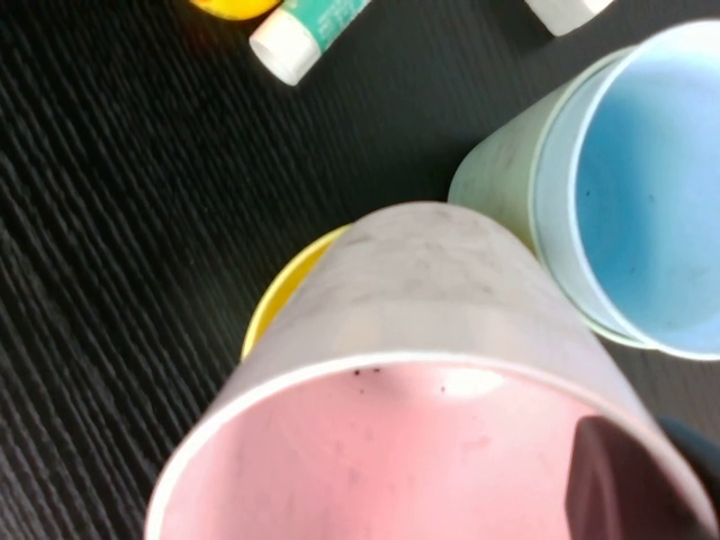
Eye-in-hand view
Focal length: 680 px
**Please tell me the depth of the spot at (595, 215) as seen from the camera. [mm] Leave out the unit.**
248

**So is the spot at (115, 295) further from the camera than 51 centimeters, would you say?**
No

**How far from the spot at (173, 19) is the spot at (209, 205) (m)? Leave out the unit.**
0.060

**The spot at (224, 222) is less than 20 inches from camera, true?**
Yes

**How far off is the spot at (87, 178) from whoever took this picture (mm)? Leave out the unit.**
219

